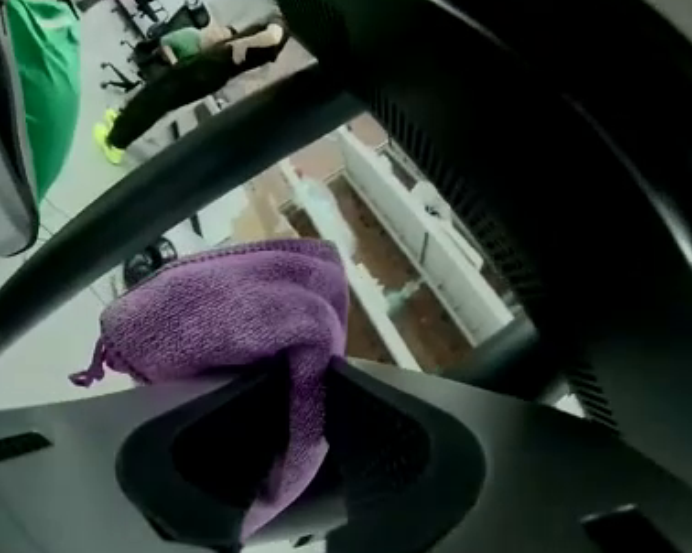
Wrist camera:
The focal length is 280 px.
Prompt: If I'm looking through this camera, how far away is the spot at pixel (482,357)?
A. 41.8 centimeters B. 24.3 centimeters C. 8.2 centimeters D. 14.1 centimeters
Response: D. 14.1 centimeters

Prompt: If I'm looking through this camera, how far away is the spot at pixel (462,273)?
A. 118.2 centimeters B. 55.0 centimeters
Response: A. 118.2 centimeters

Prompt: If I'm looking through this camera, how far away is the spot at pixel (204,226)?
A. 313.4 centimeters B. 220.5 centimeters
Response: B. 220.5 centimeters

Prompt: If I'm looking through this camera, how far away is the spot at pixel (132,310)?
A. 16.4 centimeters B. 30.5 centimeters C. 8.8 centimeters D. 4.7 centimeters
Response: C. 8.8 centimeters

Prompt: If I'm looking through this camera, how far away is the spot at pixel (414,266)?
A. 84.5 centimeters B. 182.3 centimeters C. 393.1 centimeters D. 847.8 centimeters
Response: B. 182.3 centimeters

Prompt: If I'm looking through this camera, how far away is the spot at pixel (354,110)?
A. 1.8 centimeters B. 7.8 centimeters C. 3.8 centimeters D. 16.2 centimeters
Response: D. 16.2 centimeters

